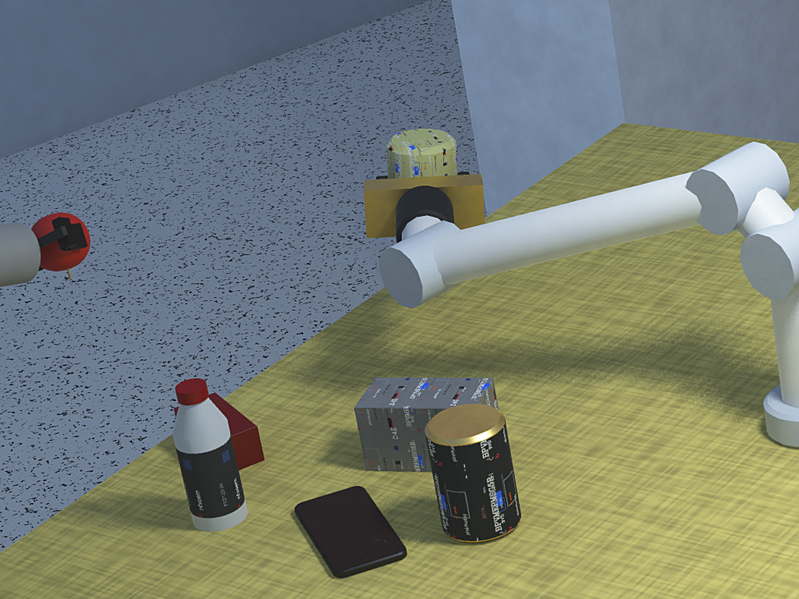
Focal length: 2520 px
Give me the width of the bottle, please.
0.05 metres.
Before I do anything, I need to know how wide the can is.
0.07 metres.
What's the biggest dimension of the bottle?
0.15 metres.
wondering how long the can is
0.13 metres.
